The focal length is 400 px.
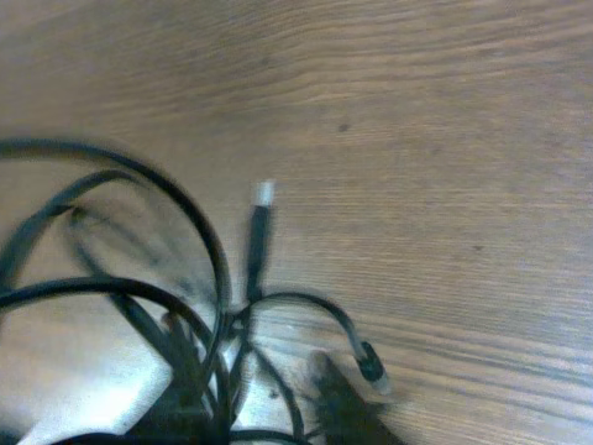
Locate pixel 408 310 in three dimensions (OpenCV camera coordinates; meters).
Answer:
(0.063, 0.050, 0.232)

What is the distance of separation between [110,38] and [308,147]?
0.637ft

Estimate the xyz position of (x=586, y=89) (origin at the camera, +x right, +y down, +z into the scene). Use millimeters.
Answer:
(130, -60, 189)

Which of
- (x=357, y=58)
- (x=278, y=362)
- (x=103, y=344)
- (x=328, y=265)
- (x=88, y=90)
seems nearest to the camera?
(x=357, y=58)

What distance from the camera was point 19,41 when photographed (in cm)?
35.5

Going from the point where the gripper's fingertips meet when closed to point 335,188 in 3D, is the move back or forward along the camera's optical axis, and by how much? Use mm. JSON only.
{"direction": "forward", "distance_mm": 148}

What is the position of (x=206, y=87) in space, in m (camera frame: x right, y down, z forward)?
(-0.062, -0.094, 0.273)

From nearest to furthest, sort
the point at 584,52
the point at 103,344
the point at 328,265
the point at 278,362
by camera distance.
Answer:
the point at 584,52, the point at 328,265, the point at 278,362, the point at 103,344

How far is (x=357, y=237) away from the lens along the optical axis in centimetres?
24.0

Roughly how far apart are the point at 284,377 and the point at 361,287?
86 mm

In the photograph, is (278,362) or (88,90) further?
(88,90)

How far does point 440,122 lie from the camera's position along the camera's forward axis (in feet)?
0.706

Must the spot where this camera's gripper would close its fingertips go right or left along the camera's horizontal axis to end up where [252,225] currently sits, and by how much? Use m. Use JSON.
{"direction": "left", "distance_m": 0.022}

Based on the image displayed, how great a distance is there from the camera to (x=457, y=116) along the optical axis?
0.212m

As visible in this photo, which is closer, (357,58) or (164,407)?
(164,407)

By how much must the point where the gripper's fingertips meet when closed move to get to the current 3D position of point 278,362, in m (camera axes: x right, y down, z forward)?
(-0.005, 0.060, 0.177)

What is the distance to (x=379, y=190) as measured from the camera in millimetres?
232

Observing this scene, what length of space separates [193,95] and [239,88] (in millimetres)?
38

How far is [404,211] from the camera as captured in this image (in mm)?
227

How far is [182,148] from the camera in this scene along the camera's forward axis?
28.7 centimetres

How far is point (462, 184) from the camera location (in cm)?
21.4

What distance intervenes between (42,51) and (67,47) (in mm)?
36

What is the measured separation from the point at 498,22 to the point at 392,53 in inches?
1.99

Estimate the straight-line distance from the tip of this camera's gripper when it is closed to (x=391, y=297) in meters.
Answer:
0.154

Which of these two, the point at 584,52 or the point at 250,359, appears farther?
the point at 250,359

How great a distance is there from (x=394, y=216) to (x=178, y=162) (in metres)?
0.159

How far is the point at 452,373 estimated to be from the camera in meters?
0.226
